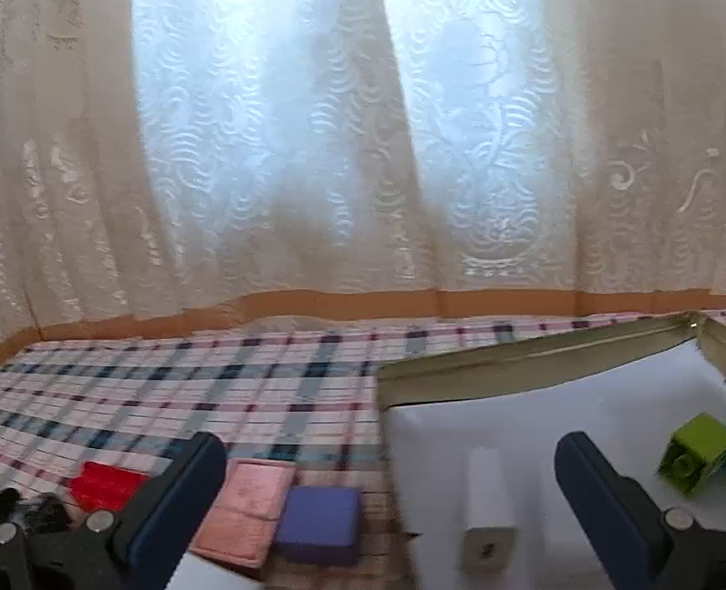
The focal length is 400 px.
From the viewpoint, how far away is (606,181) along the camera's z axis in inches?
12.97

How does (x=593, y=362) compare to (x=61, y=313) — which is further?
(x=61, y=313)

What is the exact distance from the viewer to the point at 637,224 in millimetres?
334

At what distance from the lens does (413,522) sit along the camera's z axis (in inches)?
6.75

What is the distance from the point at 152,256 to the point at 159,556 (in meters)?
0.405

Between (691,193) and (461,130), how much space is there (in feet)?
0.850

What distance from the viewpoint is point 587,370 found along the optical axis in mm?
263

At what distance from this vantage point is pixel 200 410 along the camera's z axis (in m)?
0.299

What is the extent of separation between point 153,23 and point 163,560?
43.8 cm

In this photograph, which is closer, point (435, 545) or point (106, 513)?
point (106, 513)

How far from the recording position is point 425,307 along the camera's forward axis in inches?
15.87

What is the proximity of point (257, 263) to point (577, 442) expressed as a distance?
1.276 ft

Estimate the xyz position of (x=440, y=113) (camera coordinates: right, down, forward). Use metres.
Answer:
(0.067, -0.165, 0.327)

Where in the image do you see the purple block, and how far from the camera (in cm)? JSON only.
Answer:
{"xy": [319, 525], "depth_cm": 16.8}

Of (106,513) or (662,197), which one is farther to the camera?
(662,197)

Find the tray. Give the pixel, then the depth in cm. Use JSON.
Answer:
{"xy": [530, 348], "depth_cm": 25.2}

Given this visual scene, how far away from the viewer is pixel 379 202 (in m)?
0.358

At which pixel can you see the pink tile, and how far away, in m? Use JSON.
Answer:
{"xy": [244, 511], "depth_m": 0.180}

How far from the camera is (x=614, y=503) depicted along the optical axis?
0.064m

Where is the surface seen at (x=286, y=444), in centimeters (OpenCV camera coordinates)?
(-5.4, 10.1, 25.5)
